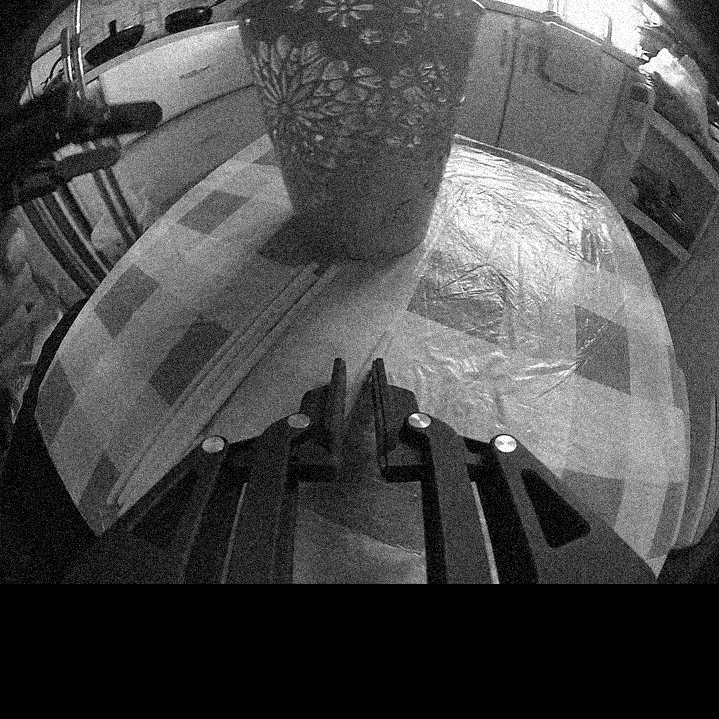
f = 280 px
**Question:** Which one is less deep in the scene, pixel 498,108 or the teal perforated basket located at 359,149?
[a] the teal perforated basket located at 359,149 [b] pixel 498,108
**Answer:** [a]

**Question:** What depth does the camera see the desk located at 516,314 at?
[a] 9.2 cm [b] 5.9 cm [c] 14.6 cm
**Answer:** [c]

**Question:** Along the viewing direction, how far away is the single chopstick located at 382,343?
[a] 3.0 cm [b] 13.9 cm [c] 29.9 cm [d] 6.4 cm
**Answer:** [b]

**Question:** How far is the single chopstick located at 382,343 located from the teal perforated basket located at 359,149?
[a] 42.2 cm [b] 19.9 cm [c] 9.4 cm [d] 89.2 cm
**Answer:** [c]

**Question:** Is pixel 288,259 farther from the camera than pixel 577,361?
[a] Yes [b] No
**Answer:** [a]

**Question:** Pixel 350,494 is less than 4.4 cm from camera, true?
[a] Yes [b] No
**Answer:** [b]

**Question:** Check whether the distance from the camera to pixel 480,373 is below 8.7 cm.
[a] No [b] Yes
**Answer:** [a]

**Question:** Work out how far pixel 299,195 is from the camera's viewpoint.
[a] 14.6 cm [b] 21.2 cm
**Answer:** [a]

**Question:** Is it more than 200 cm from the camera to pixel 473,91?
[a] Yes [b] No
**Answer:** [b]

